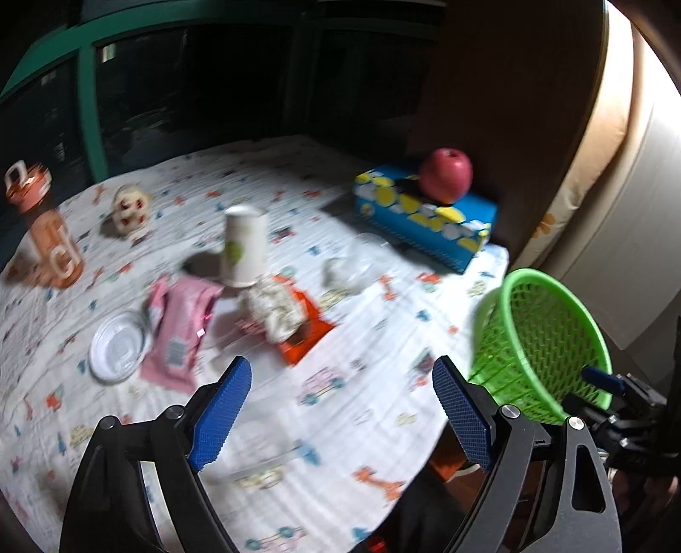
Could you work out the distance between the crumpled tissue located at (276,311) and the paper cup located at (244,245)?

About 9.4 cm

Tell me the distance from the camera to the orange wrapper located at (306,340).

About 26.2 cm

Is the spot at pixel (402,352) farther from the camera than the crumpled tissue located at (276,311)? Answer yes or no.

Yes

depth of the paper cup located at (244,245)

About 27.9 cm

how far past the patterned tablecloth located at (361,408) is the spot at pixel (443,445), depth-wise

About 21.5 cm

